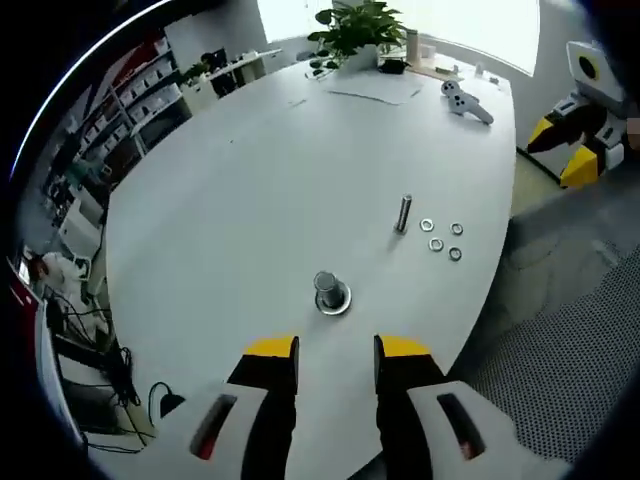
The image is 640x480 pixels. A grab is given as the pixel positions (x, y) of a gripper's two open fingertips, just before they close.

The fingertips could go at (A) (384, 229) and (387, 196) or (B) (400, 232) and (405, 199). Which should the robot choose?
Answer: B

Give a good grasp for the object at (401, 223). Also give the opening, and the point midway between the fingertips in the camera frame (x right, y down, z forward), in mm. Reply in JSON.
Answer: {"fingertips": [[392, 226], [413, 204]], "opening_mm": 44, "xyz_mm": [80, -32, 232]}

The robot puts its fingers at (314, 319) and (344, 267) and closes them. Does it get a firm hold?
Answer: Yes

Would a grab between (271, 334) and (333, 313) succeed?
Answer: No

